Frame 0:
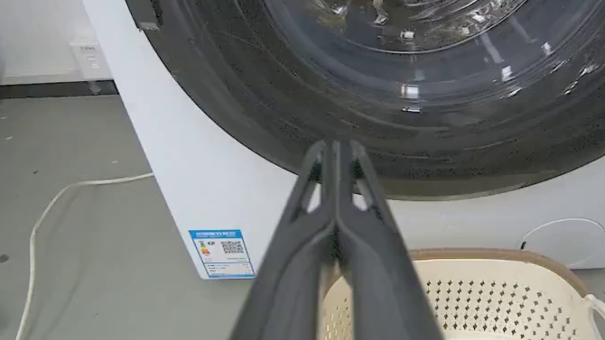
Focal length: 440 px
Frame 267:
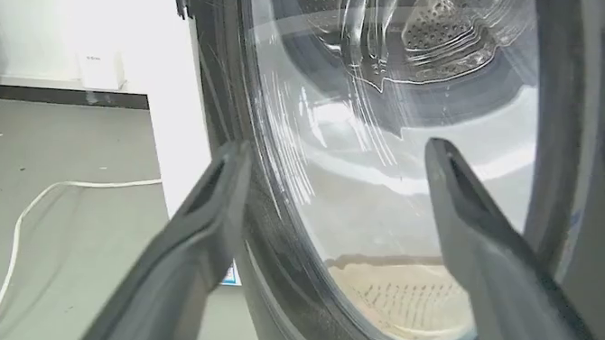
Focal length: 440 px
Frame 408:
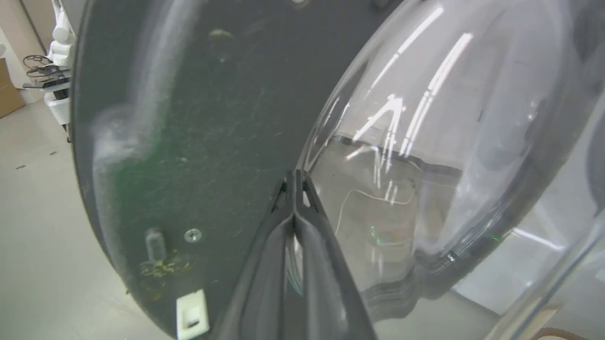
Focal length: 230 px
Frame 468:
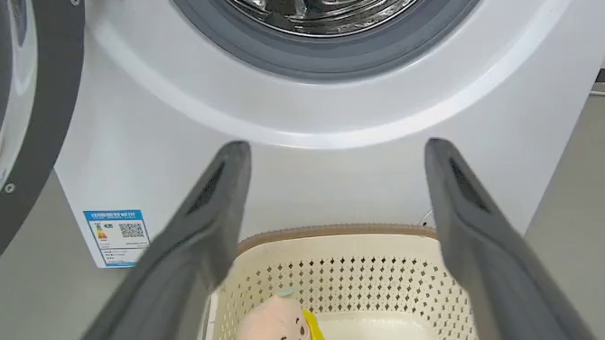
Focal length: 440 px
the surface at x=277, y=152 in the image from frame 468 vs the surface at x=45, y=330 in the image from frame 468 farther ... the surface at x=45, y=330 in the image from frame 468
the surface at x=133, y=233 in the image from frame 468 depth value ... 59.5 cm
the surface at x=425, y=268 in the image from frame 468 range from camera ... 55.0 cm
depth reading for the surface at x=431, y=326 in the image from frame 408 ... 51.2 cm
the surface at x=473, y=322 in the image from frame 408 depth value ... 50.2 cm
